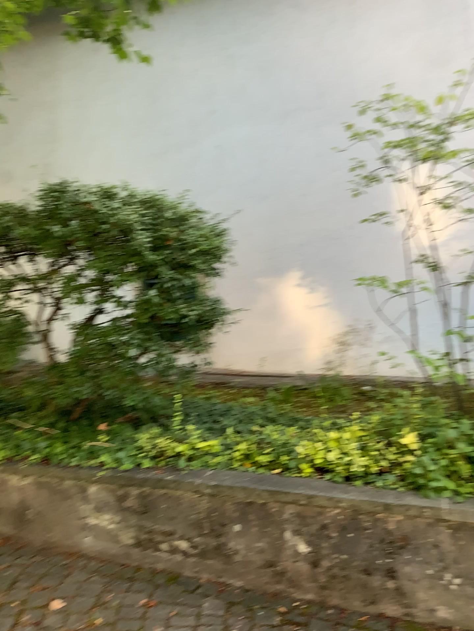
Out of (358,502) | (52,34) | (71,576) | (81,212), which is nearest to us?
(358,502)

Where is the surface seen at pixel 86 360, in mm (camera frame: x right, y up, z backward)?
(-917, -315, -3215)

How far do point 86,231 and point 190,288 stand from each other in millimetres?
632

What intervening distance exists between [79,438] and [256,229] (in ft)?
5.91

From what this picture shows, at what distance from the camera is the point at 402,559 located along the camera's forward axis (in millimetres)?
2102

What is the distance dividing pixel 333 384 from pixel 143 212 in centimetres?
217

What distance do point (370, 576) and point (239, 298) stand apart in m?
1.60

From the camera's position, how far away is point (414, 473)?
2.19 m

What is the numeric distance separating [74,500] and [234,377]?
1.70 metres

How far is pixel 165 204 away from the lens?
8.82ft

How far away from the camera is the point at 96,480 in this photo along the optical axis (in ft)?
9.07

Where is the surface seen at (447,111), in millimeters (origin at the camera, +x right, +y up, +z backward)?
(1134, 1065, -2820)

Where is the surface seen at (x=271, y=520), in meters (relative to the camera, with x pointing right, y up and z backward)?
(0.16, -0.95, -2.34)

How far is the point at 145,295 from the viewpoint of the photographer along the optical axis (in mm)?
2721

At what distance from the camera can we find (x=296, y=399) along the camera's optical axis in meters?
3.57

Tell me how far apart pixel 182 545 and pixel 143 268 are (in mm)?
1375

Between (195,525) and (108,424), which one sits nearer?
(195,525)

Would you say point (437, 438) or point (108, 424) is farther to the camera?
point (108, 424)

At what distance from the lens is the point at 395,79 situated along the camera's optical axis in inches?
119

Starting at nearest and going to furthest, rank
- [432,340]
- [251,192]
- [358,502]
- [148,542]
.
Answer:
[358,502]
[148,542]
[251,192]
[432,340]

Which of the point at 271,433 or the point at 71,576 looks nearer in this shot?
the point at 71,576

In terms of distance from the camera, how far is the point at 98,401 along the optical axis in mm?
3332

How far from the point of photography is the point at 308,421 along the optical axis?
9.47 ft
